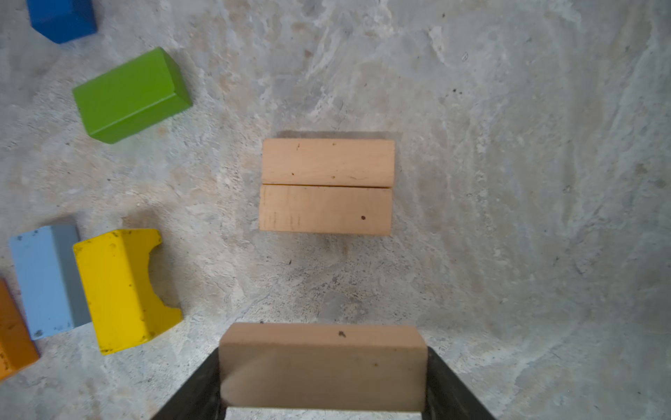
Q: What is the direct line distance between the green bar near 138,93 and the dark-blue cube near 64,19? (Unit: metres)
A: roughly 0.068 metres
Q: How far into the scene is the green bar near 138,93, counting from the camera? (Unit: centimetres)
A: It's about 14.0 centimetres away.
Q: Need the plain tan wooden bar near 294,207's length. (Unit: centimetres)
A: 7.4 centimetres, roughly.
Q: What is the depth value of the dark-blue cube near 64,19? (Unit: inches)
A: It's roughly 5.7 inches from the lens.
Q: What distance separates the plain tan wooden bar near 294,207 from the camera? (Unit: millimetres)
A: 134 millimetres from the camera.
